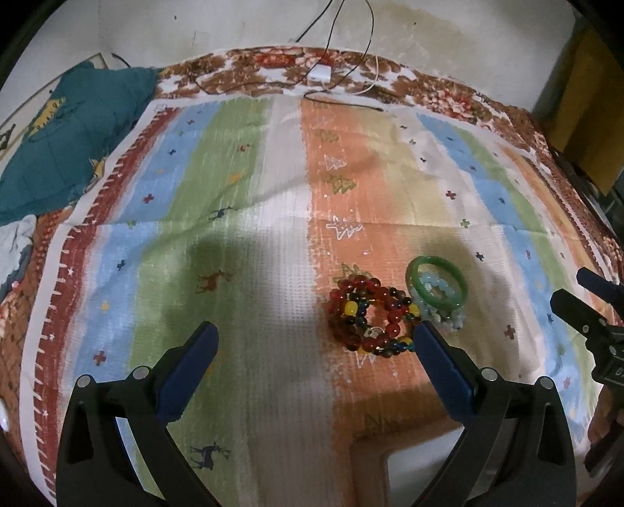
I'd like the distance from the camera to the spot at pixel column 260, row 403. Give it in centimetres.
roughly 16.3 cm
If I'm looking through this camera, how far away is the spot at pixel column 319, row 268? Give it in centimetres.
roughly 24.4 cm
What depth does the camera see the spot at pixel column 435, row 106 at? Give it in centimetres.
roughly 59.0 cm
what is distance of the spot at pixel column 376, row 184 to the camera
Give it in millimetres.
roughly 324 mm
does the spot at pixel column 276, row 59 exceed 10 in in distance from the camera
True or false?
true
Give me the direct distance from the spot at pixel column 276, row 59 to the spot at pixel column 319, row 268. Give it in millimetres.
roughly 769 mm
